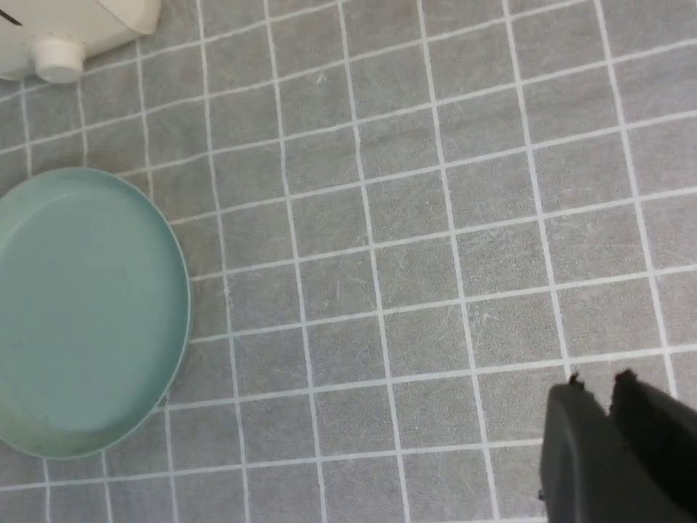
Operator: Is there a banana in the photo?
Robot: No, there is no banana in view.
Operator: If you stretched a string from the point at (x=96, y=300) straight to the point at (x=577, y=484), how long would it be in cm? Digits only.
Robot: 41.3
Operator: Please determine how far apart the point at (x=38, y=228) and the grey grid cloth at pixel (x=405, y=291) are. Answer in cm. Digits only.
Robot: 26.8
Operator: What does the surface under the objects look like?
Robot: It is a grey surface with a grid of white lines.
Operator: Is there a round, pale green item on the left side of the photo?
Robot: Yes, there is.
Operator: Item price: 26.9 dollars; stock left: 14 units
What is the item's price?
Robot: The item's price is 26.9 dollars.
